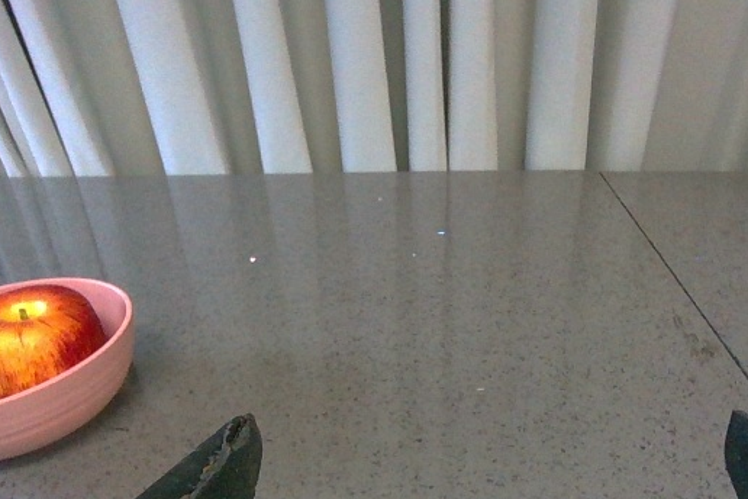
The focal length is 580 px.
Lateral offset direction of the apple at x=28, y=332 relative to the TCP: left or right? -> left
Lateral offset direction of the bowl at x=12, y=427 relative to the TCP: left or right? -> left
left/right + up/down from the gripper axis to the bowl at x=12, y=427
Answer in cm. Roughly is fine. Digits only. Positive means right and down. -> (-22, 13)
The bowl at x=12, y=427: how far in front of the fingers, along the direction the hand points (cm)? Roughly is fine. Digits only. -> 14
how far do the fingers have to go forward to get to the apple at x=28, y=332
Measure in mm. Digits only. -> 188
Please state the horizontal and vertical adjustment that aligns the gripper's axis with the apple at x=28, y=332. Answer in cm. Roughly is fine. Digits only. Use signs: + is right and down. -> (-23, 11)
